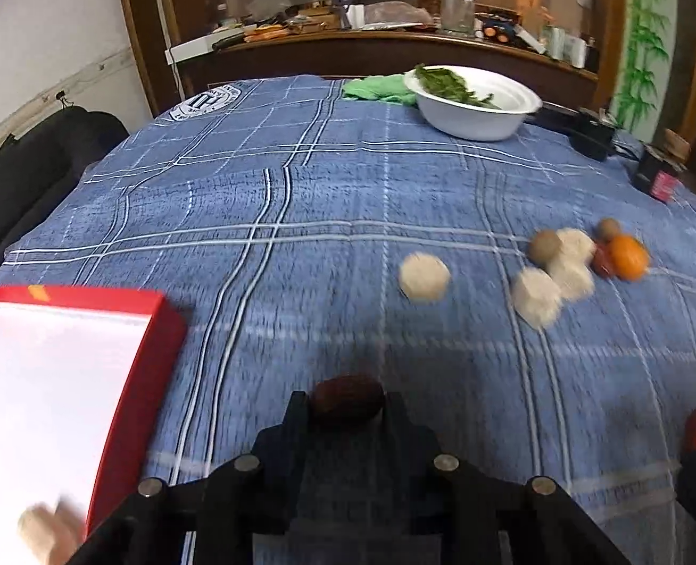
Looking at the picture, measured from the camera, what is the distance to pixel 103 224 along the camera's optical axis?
23.3 cm

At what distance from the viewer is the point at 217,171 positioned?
26.6 centimetres

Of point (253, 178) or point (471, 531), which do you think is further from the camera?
point (253, 178)

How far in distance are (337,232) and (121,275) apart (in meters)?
0.150

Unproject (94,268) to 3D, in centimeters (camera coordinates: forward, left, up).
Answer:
(19.6, 19.2, 1.7)

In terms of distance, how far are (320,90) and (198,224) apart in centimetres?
31.9

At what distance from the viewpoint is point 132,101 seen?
1.014 metres

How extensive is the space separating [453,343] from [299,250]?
0.322 feet

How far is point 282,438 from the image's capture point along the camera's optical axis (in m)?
0.078

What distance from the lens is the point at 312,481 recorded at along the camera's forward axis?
0.333ft

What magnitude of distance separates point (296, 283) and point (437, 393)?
88mm

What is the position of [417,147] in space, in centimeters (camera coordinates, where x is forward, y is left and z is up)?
(27.0, -6.1, 12.1)

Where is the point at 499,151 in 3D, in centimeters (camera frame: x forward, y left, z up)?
(26.9, -14.1, 12.6)

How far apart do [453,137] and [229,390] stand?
293 millimetres

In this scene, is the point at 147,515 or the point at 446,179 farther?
the point at 446,179

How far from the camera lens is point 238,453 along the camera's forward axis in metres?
0.108

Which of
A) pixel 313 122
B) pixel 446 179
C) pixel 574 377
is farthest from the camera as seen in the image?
pixel 313 122

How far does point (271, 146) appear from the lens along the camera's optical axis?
0.291 m

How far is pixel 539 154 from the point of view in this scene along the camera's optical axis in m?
0.274

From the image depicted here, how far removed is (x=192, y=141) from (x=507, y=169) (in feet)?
1.115

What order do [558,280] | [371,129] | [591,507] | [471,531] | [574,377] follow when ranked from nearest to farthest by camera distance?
[471,531] < [591,507] < [574,377] < [558,280] < [371,129]

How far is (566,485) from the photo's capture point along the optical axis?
0.089m
